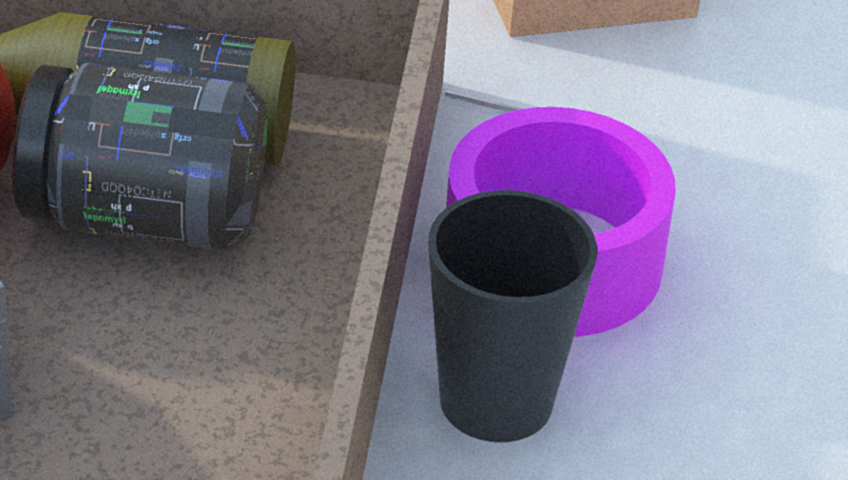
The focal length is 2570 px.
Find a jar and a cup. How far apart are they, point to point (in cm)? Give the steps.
Jar: pixel (141, 154), depth ≈ 106.2 cm
Cup: pixel (503, 335), depth ≈ 99.3 cm
Gap in the image plane ≈ 16.4 cm
Depth gap = 106.2 − 99.3 = 6.9 cm
Straight-line distance = √(gap in the image plane² + depth gap²) = √(16.4² + 6.9²) = 17.8 cm
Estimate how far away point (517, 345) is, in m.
0.997
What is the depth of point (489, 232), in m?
1.035
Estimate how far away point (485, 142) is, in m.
1.111
